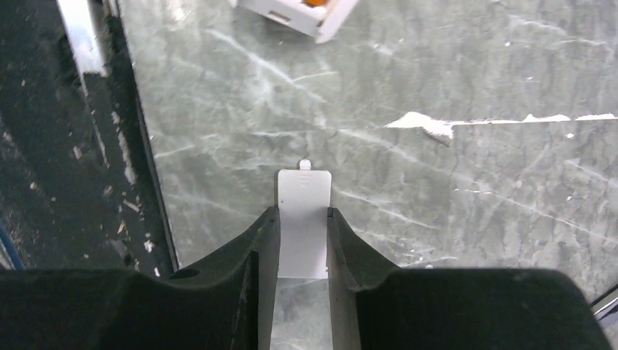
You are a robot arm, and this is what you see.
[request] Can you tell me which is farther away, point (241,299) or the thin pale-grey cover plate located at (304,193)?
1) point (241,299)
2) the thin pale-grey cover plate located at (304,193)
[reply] 2
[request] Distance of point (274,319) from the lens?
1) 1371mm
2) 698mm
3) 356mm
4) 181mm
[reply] 4
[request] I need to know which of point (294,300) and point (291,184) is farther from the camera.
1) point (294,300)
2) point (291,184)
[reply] 1
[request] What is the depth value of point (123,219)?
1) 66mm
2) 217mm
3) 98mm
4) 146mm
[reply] 4
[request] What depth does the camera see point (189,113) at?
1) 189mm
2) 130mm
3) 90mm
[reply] 2
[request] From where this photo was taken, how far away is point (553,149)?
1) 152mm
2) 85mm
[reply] 1
